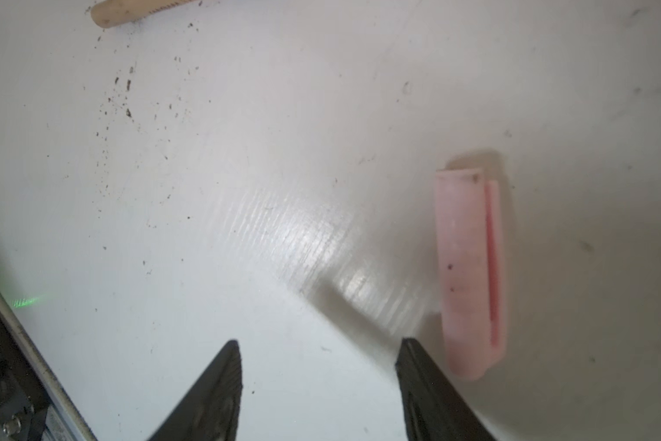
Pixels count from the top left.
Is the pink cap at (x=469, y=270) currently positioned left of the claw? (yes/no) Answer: No.
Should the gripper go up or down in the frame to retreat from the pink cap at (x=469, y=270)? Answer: Down.
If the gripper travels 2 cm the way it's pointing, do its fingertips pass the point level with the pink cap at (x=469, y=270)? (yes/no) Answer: Yes.
